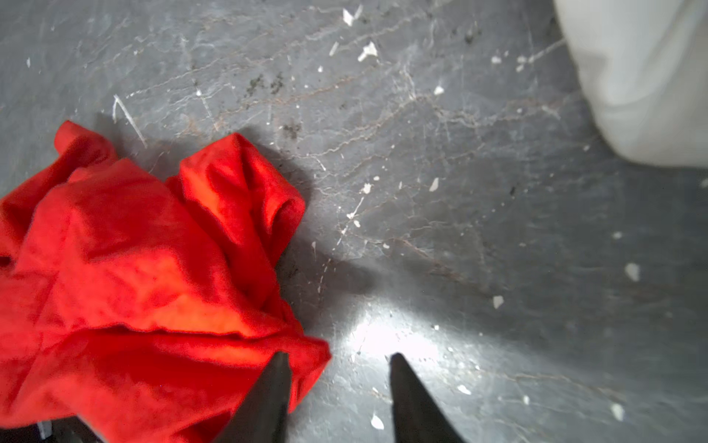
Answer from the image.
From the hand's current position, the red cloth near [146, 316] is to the left.
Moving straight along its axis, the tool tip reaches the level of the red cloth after 25 mm.
